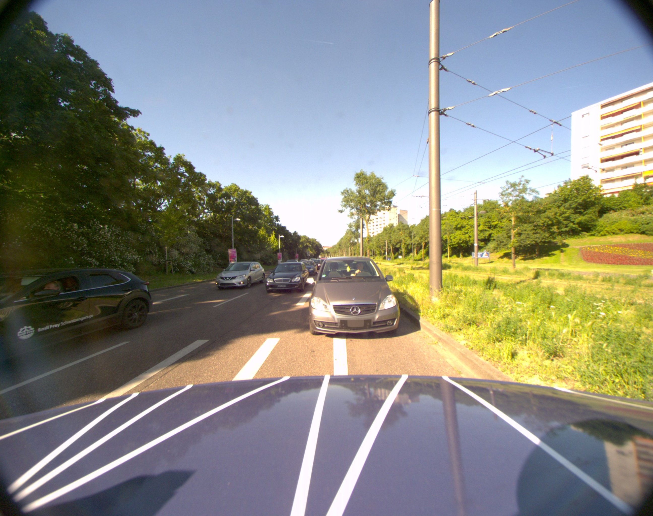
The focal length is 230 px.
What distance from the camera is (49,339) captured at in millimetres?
3926

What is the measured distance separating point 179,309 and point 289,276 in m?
4.45

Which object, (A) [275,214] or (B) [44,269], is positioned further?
(A) [275,214]

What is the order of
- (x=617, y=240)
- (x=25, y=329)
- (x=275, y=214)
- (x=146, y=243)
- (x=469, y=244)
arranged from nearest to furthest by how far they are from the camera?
(x=25, y=329), (x=146, y=243), (x=617, y=240), (x=469, y=244), (x=275, y=214)

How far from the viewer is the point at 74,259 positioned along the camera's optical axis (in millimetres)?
13188

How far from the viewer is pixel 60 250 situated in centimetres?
1256

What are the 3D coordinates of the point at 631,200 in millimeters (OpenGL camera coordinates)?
(46638, 9143, -35171)

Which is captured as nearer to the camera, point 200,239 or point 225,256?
point 200,239

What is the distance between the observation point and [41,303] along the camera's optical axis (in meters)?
4.31

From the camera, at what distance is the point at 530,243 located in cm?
3236

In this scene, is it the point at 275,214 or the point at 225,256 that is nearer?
the point at 225,256

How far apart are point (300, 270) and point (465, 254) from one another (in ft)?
166

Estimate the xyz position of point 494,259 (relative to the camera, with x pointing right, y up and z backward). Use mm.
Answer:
(29520, 101, -40525)

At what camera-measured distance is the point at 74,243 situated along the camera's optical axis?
530 inches

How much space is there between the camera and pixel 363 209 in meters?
17.6

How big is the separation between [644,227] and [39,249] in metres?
61.0

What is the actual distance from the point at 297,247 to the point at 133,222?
45.8m

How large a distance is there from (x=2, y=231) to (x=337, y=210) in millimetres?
19153

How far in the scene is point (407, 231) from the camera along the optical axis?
47.2 m

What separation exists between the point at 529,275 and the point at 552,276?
161 centimetres

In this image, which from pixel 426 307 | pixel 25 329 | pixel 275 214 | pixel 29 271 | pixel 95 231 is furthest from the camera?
pixel 275 214

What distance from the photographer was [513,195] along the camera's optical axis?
20.1 m

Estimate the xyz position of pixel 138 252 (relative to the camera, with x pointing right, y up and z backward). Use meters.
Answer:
(-14.39, 0.59, -17.41)
